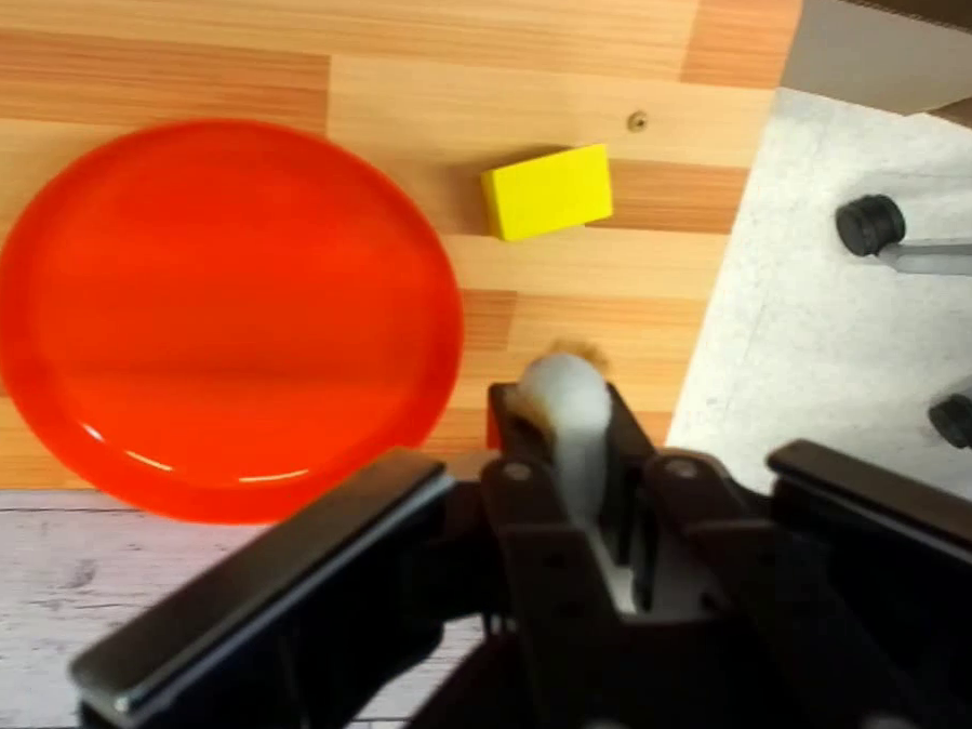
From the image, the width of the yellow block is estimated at 26mm.
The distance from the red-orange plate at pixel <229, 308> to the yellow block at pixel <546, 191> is 136mm.
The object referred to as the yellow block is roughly 43mm long.
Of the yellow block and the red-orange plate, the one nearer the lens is the yellow block.
